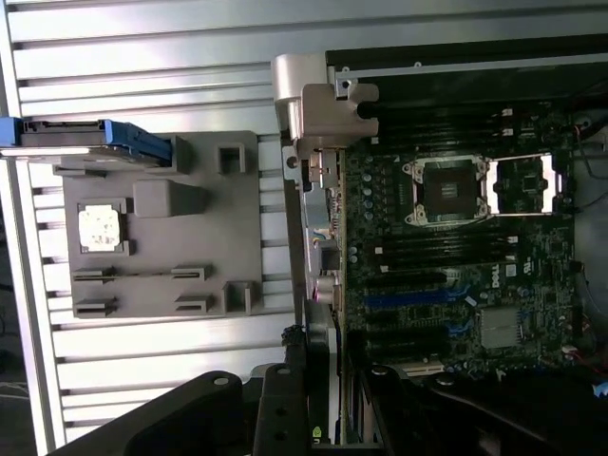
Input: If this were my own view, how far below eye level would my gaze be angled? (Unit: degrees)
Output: about 86 degrees
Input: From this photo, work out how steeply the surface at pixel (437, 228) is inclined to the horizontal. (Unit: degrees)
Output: about 2 degrees
